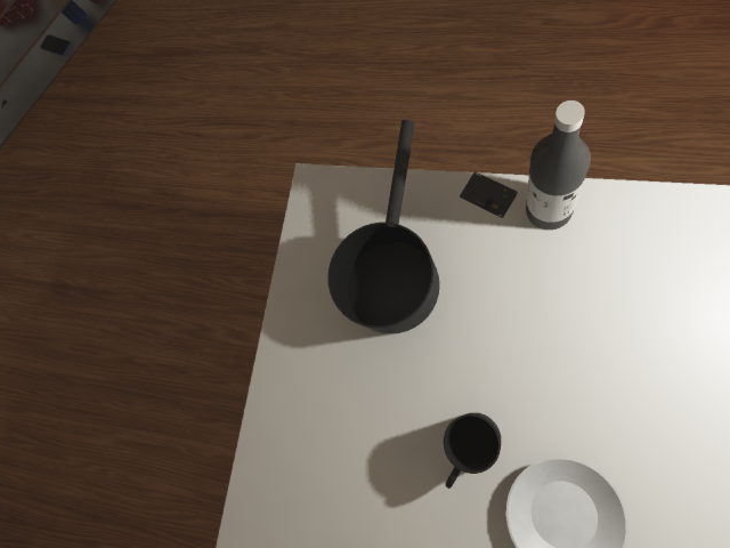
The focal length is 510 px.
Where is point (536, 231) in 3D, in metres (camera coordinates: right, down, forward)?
(0.287, -0.071, 0.833)

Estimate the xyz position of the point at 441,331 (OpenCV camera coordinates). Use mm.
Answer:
(129, 96, 837)

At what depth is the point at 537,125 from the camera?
1.579 m

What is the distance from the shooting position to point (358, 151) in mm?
1729

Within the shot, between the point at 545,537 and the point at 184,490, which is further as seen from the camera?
the point at 184,490

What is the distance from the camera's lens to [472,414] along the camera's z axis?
0.710m

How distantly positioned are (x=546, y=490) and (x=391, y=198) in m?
0.499

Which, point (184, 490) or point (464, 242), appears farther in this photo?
point (184, 490)

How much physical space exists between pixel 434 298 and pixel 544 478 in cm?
31.4

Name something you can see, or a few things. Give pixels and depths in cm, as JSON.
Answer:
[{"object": "plate", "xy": [565, 507], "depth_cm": 72.5}, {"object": "bottle", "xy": [558, 170], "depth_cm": 63.6}, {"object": "pot", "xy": [386, 265], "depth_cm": 88.6}, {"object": "card", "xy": [488, 194], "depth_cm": 86.9}]

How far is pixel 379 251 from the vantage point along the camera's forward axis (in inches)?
35.26

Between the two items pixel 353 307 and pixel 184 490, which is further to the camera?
pixel 184 490

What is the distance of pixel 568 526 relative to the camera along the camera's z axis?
71.8 centimetres

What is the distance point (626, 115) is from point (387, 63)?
0.810 meters

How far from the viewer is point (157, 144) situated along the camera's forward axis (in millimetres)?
1969

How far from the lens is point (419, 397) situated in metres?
0.822

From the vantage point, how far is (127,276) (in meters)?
1.862

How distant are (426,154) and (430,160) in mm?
27
